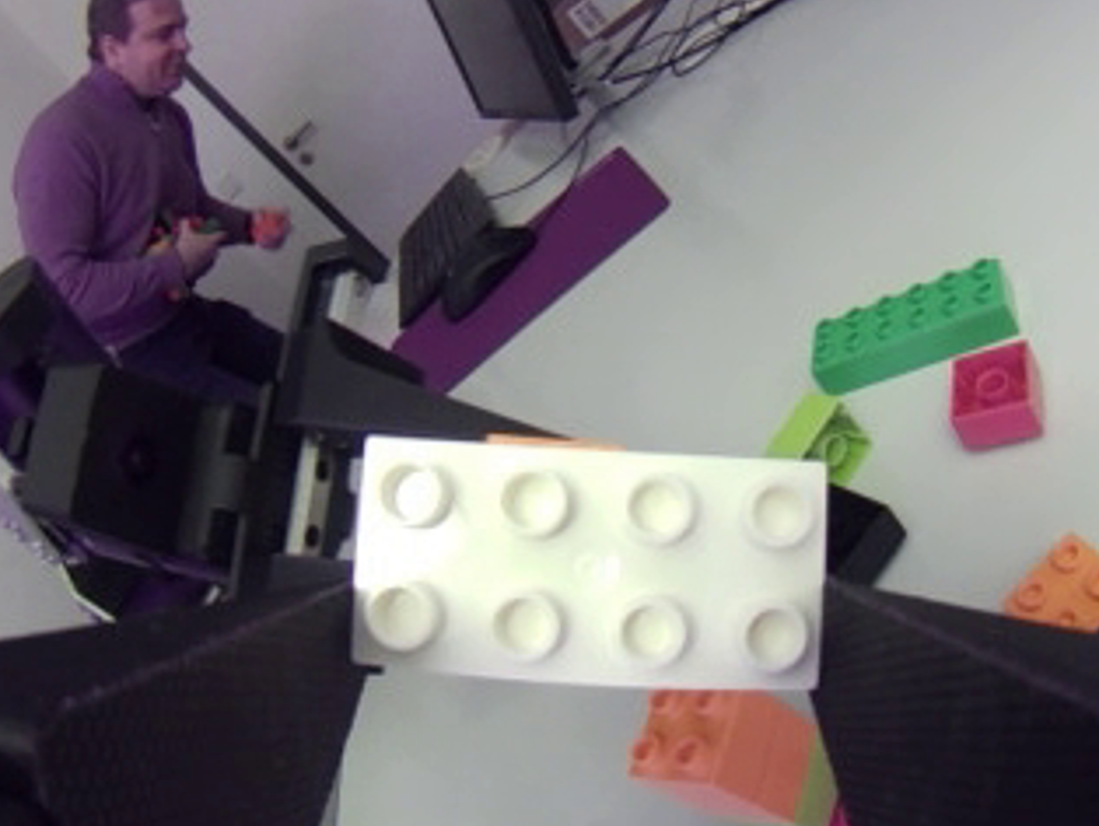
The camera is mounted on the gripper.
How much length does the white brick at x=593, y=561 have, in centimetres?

7.0cm

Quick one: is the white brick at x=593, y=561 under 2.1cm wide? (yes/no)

No

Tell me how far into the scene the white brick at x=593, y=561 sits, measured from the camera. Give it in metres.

0.113m

